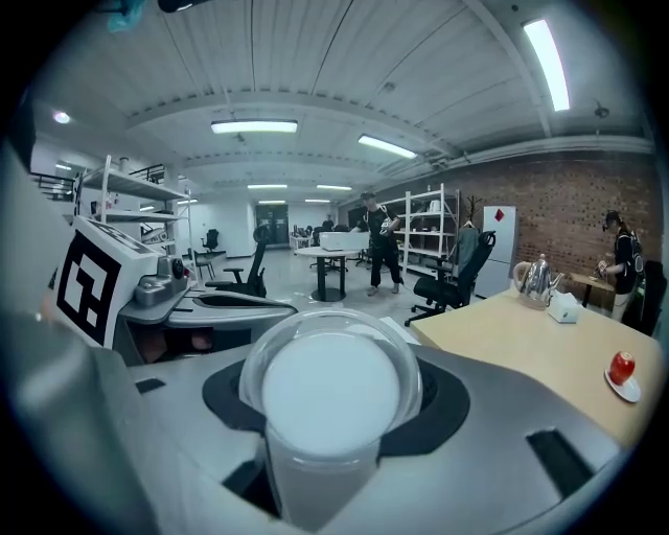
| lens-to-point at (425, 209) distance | 3.3 metres |
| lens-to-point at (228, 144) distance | 2.3 metres |
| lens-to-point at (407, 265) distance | 3.7 metres |
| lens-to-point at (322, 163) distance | 3.4 metres |
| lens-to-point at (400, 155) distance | 3.0 metres |
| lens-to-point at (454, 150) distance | 2.3 metres |
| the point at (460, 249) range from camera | 2.3 metres |
